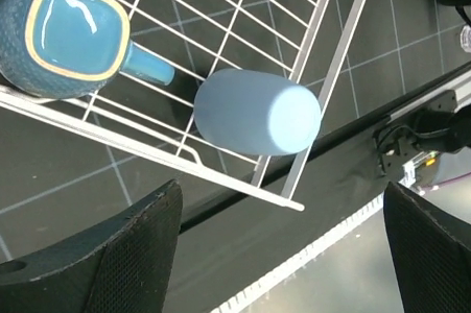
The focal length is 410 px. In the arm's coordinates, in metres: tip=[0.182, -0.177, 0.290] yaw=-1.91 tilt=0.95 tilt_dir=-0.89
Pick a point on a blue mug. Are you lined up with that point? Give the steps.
Blue mug: pixel (56, 33)
Spot straight below the gripper: (147, 145)
Offset right in the image ~ -0.053 m
Offset up in the image ~ 0.065 m
Image right, in the arm's axes = (cos(yaw), sin(yaw)) = (cos(-1.91), sin(-1.91)) = (-0.333, -0.943)
Image up, in the arm's axes = (-sin(yaw), cos(yaw)) = (0.943, -0.333)
Move = offset right * image right + offset up * image up = -0.053 * (-0.333, -0.943) + 0.065 * (0.943, -0.333) = (0.079, 0.028) m
New position = tip + move = (0.182, -0.177) + (0.079, 0.028) = (0.261, -0.149) m
Length of the move = sqrt(0.079**2 + 0.028**2) = 0.084 m
Lined up (within 0.02 m)? 0.084 >= 0.02, so no
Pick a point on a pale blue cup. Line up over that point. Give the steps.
Pale blue cup: pixel (250, 112)
Spot straight below the gripper: (147, 145)
Offset right in the image ~ 0.077 m
Offset up in the image ~ 0.020 m
Image right, in the arm's axes = (cos(yaw), sin(yaw)) = (cos(-1.91), sin(-1.91)) = (-0.333, -0.943)
Image up, in the arm's axes = (-sin(yaw), cos(yaw)) = (0.943, -0.333)
Move = offset right * image right + offset up * image up = 0.077 * (-0.333, -0.943) + 0.020 * (0.943, -0.333) = (-0.007, -0.079) m
New position = tip + move = (0.182, -0.177) + (-0.007, -0.079) = (0.175, -0.256) m
Length of the move = sqrt((-0.007)**2 + (-0.079)**2) = 0.079 m
Lined up to begin with (within 0.02 m)? 0.079 >= 0.02, so no
